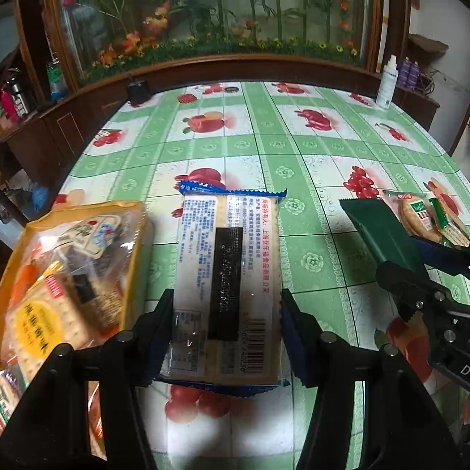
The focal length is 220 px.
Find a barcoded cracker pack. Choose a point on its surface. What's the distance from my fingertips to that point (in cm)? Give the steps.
Where the fingertips would meet: at (225, 296), depth ≈ 13.1 cm
Barcoded cracker pack: at (227, 289), depth ≈ 10.6 cm
Ahead = object depth − fingertip depth = 10.6 − 13.1 = -2.5 cm
Right of the fingertips ≈ 0.1 cm
Down from the fingertips ≈ -1.0 cm
Total distance = √(ahead² + right² + down²) = √((-2.5)² + 0.1² + (-1.0)²) = 2.7 cm
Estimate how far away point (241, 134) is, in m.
0.319
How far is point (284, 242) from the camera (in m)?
0.205
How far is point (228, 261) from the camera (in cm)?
11.2
